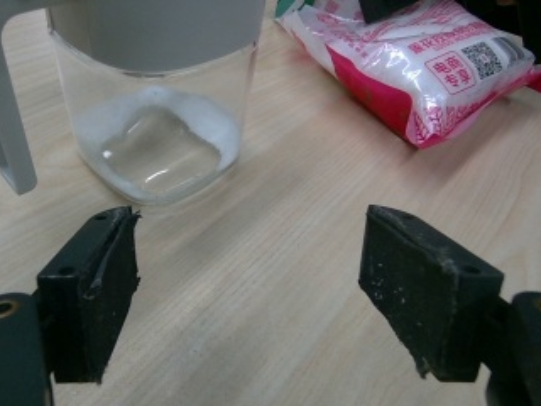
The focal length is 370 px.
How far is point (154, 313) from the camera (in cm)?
13.6
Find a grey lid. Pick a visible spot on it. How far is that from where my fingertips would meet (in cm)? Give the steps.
Where the fingertips would meet: pixel (251, 227), depth ≈ 11.4 cm
Grey lid: pixel (146, 36), depth ≈ 11.1 cm
Ahead = object depth - fingertip depth = 11.1 - 11.4 = -0.3 cm
Right of the fingertips ≈ -3.2 cm
Down from the fingertips ≈ -5.8 cm
Straight-line distance = √(ahead² + right² + down²) = √((-0.3)² + (-3.2)² + (-5.8)²) = 6.6 cm
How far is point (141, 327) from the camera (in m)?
0.132
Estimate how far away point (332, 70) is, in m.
0.243
